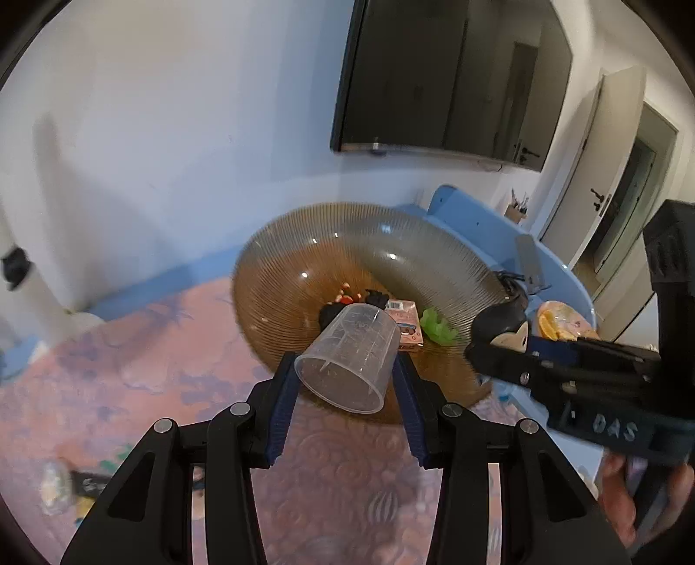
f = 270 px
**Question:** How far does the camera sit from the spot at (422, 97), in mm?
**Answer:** 247 millimetres

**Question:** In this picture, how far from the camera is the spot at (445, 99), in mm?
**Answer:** 269 millimetres

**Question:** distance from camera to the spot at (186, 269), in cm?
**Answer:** 31.3 centimetres

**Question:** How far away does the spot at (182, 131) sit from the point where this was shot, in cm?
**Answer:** 20.8 centimetres

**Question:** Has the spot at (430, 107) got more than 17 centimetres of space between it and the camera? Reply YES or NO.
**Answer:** YES

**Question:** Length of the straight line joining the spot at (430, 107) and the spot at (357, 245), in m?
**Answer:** 0.206 metres

